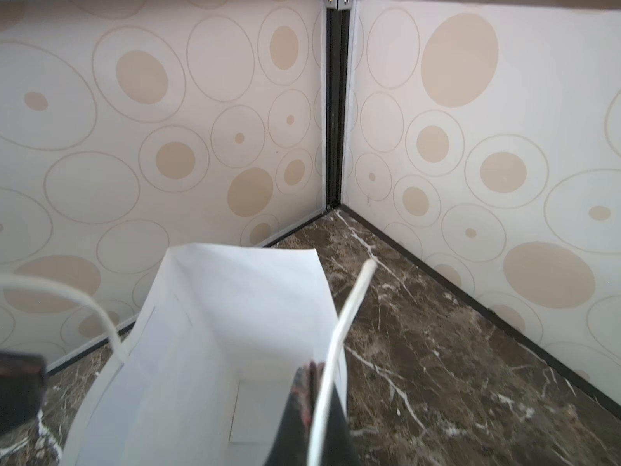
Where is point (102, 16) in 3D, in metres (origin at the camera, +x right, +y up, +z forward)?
(-0.234, 0.228, 0.294)

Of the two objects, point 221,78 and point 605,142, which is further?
point 221,78

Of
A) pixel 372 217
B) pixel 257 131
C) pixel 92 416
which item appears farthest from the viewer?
pixel 372 217

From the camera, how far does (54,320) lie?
1.401 ft

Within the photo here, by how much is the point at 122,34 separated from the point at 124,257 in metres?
0.31

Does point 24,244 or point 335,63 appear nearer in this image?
point 24,244

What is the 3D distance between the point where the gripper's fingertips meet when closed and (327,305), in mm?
99

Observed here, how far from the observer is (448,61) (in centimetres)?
36.2

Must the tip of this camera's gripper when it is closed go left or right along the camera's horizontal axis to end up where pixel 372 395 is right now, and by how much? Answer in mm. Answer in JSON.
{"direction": "right", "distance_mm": 87}

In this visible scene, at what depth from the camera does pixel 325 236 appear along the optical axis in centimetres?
59.0

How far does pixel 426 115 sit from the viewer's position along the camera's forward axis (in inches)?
16.55

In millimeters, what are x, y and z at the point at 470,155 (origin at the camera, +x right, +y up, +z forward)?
(245, 111, 394)

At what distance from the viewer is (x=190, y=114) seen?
39.9cm

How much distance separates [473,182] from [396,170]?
0.474 feet

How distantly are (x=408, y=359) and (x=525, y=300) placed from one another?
0.21m

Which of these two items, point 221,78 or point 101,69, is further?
point 221,78

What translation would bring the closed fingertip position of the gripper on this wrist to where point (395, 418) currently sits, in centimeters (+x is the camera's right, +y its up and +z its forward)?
(11.5, -18.3, 25.5)

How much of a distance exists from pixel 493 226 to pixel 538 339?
194mm

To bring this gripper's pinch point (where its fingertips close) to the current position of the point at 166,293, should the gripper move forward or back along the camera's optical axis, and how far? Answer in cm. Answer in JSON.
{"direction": "forward", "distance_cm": 9.9}

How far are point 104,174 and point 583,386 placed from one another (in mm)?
744

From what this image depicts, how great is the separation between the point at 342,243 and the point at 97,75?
46.2 cm

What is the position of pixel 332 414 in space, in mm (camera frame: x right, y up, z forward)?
(6, -45, 69)

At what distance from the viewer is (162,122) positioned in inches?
15.04

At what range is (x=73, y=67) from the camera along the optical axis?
299mm

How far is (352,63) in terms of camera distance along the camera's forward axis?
0.49 meters

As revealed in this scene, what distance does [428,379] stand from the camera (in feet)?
1.25

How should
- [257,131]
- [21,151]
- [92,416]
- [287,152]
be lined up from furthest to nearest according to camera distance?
1. [287,152]
2. [257,131]
3. [21,151]
4. [92,416]
